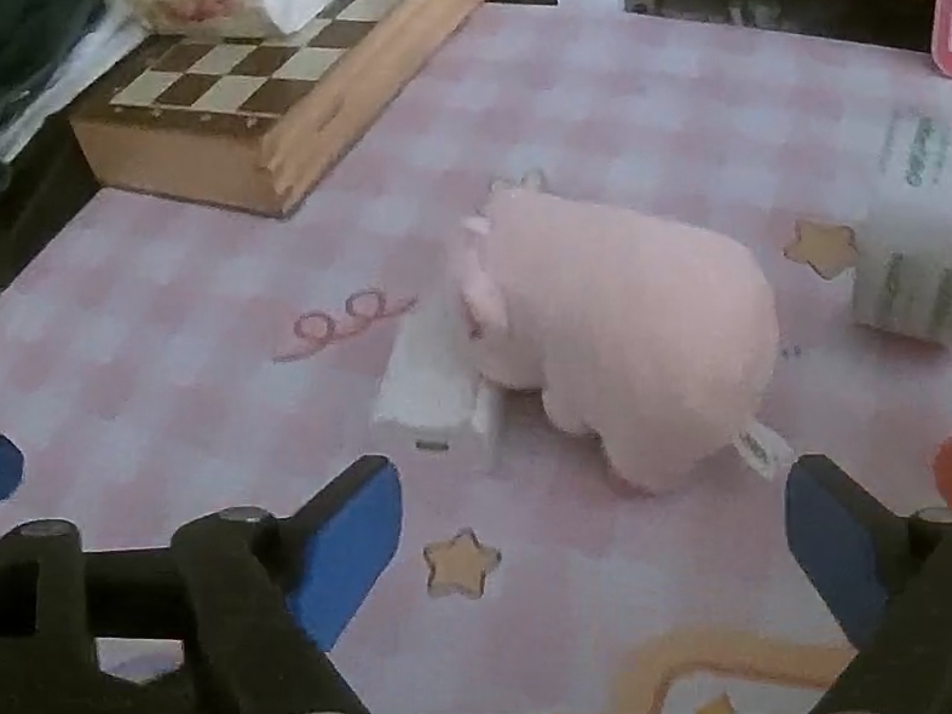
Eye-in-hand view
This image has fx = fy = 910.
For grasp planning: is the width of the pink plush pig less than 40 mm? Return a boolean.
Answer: false
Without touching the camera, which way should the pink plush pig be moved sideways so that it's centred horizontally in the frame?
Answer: left
